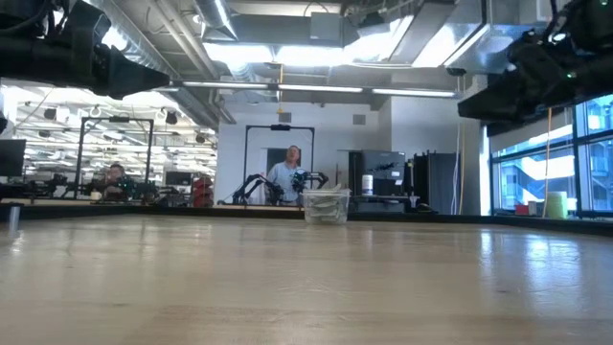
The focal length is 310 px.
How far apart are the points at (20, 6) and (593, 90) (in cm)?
73.6
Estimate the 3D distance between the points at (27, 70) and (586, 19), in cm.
72.2
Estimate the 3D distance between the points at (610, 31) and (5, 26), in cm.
76.9
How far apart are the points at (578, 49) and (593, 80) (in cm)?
7.1
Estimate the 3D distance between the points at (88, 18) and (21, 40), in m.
0.081
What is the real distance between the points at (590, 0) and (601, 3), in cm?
1.2
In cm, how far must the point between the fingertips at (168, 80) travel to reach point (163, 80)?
1.3
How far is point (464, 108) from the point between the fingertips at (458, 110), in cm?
2.2
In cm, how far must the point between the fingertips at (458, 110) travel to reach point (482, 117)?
3.8
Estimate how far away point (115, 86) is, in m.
0.420
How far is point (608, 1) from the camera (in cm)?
39.7
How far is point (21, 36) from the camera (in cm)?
39.2
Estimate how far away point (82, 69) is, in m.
0.355
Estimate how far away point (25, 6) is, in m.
0.394
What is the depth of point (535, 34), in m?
0.420
